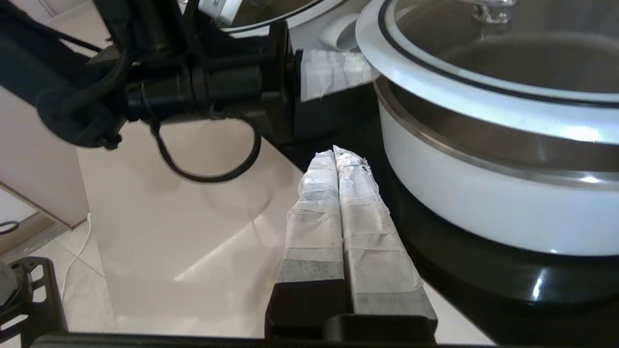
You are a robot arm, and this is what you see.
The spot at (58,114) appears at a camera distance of 25 cm.
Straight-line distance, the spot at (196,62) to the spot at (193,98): 3 cm.
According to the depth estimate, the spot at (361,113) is 44 cm from the camera.
